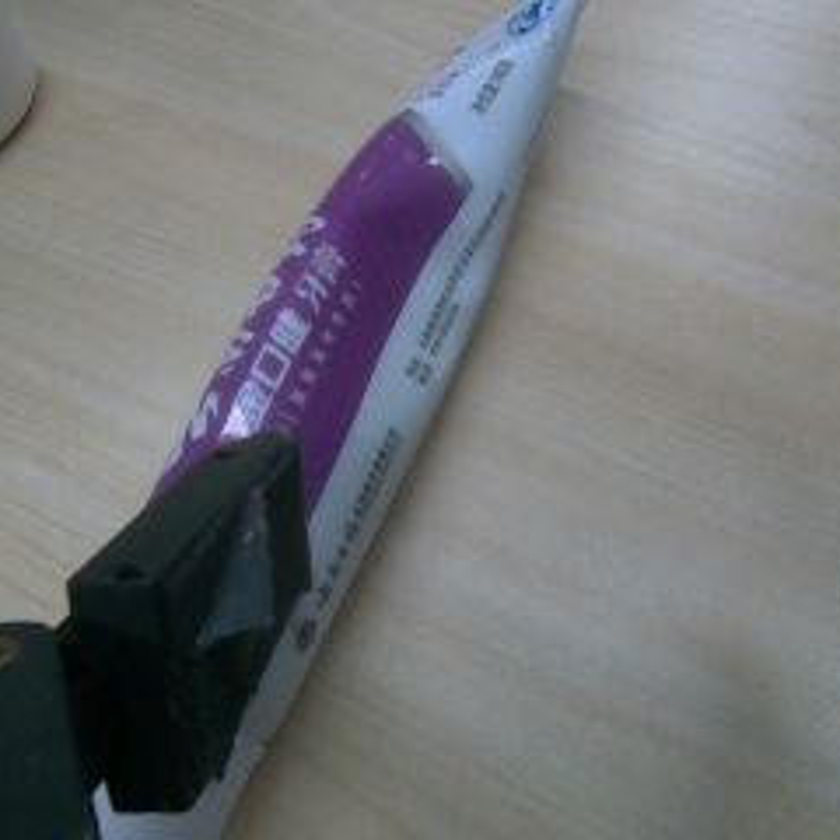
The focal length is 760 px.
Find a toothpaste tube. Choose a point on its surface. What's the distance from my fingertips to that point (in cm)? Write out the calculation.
Where the fingertips would meet: pixel (572, 478), depth: about 11.2 cm
Toothpaste tube: pixel (351, 337), depth: about 12.8 cm
Forward = object depth - fingertip depth = 12.8 - 11.2 = 1.6 cm
Right of the fingertips: about -3.6 cm
Down from the fingertips: about -2.2 cm
Straight-line distance = sqrt(forward^2 + right^2 + down^2) = sqrt(1.6^2 + (-3.6)^2 + (-2.2)^2) = 4.5 cm
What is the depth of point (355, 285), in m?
0.131
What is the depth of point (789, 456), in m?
0.146
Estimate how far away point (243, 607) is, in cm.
7.6
